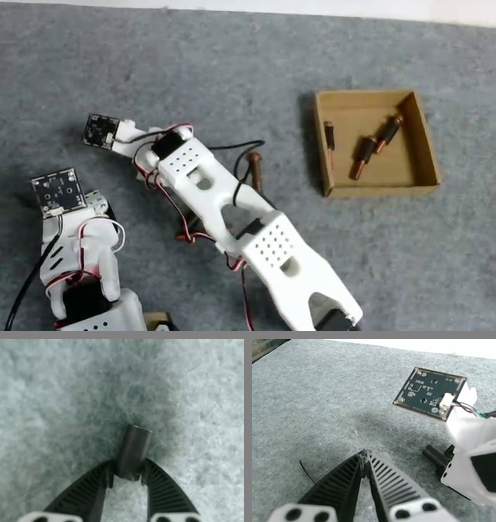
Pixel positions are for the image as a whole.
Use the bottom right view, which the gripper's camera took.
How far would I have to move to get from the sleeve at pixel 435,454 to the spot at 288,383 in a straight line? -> 32.4 centimetres
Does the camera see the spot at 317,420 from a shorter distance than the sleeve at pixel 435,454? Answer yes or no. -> no
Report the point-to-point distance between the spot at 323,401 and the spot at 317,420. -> Roughly 5.0 centimetres in a straight line.
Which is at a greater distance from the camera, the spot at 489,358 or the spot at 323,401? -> It's the spot at 489,358.
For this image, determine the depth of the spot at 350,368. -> The spot at 350,368 sits about 38.6 centimetres away.
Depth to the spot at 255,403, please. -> Estimated at 32.8 centimetres.
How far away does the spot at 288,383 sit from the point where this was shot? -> Around 36.4 centimetres.
